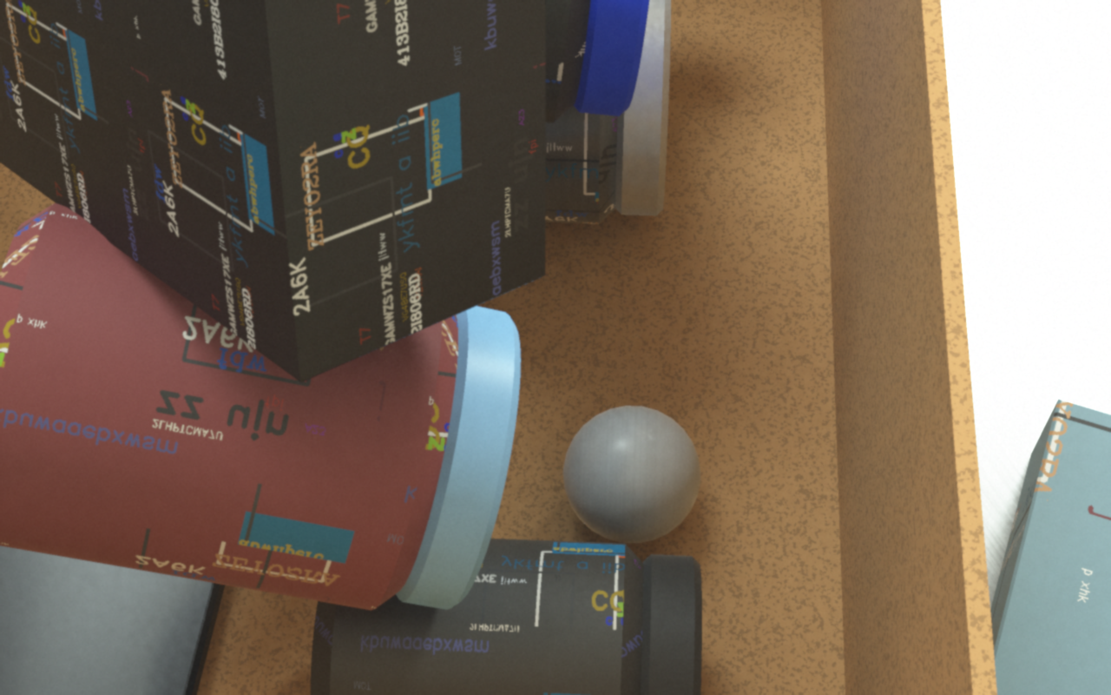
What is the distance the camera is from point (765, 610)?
497 millimetres

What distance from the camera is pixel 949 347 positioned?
34.7 centimetres

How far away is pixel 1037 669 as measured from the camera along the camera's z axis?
451mm

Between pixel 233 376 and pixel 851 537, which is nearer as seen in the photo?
pixel 233 376

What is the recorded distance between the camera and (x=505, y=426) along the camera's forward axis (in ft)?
1.26

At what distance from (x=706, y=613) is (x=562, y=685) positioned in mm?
85

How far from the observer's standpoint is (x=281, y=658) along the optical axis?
492mm

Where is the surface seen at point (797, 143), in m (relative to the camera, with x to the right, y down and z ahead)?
(0.082, -0.069, 0.580)

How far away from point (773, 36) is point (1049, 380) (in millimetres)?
158

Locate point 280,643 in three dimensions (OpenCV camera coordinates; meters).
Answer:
(-0.079, 0.085, 0.494)

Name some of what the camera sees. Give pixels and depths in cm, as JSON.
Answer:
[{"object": "jar", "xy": [239, 439], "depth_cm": 36.8}]

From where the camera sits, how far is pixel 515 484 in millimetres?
518

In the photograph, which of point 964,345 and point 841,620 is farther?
point 841,620

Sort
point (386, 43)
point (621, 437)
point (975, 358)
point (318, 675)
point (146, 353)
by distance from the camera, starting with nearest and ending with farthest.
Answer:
1. point (386, 43)
2. point (146, 353)
3. point (318, 675)
4. point (621, 437)
5. point (975, 358)

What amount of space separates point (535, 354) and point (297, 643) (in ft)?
0.39

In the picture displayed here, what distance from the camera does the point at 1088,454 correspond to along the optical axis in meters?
0.48

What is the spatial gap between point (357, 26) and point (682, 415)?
9.79 inches

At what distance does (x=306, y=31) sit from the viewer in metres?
0.30
